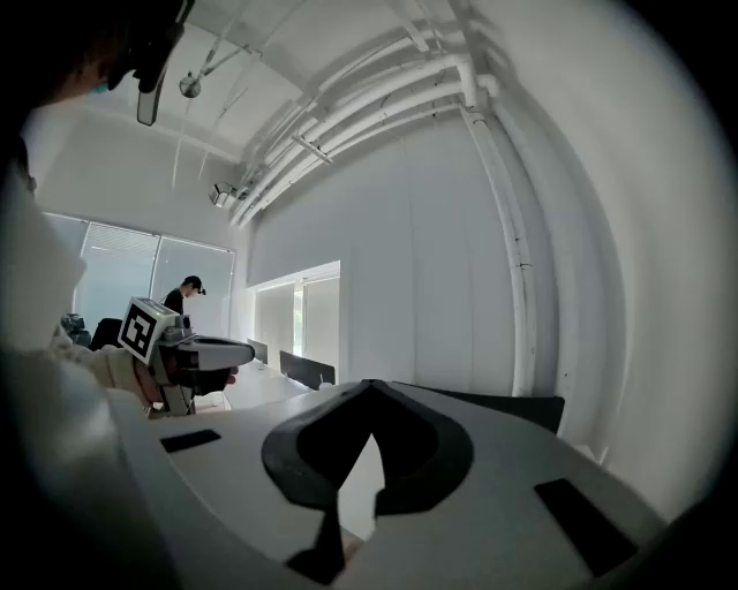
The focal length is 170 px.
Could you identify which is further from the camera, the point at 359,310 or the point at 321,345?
the point at 321,345

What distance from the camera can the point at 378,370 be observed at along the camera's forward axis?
1.05m

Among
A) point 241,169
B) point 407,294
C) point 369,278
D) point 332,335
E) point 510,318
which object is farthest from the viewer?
point 241,169

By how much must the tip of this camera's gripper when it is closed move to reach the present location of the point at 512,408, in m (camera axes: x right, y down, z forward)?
(0.579, 0.410, 0.416)

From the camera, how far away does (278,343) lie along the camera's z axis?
203.4cm

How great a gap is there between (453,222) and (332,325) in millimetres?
1213

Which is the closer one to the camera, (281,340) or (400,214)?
(400,214)

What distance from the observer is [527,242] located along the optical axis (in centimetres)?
59.6

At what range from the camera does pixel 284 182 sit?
1555mm

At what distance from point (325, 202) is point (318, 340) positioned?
4.296 ft

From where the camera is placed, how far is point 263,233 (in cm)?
232.0

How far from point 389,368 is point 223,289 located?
2.83 m

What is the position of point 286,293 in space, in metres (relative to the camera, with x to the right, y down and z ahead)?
(-1.048, -0.025, 1.997)

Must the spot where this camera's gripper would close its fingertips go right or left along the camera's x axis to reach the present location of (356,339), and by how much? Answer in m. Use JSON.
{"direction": "left", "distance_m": 0.100}

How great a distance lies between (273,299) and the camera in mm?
2187

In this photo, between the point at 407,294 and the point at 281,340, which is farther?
the point at 281,340

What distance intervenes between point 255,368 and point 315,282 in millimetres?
1247

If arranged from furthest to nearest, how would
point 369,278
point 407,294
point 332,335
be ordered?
point 332,335, point 369,278, point 407,294

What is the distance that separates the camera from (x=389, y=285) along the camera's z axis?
1.06m

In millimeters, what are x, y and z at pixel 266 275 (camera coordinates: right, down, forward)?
(-1367, -251, 2050)

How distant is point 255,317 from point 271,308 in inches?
26.20

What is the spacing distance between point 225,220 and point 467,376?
360.0 cm

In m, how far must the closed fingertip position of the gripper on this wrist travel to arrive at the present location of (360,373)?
1.12

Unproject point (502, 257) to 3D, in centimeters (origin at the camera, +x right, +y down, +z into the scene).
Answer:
(62.4, -18.3, 71.9)

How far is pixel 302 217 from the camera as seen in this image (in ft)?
5.56

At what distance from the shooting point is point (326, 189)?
1508 mm

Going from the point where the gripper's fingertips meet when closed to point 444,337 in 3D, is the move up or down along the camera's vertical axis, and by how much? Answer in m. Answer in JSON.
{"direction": "down", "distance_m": 0.163}
